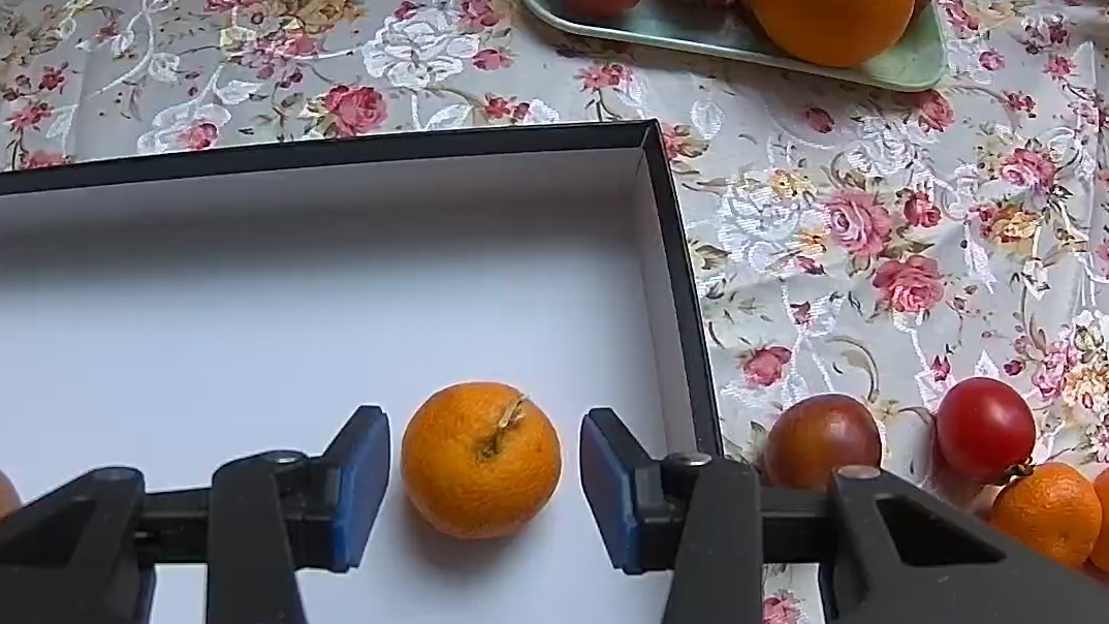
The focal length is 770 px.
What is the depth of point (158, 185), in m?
0.221
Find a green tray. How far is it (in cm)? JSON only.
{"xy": [665, 22], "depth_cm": 29.5}
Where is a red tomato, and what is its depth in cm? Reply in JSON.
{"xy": [986, 427], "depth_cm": 19.4}
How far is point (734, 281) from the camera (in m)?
0.244
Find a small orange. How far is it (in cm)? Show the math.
Location: (481, 450)
Endpoints: (480, 382), (480, 537)
Apparent size = 537 - 382 = 155 px
Actual size ≈ 4.0 cm
Distance from the camera = focal length × actual size / apparent size = 770 × 4.0 / 155 = 19.9 cm
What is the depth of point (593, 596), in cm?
19.6
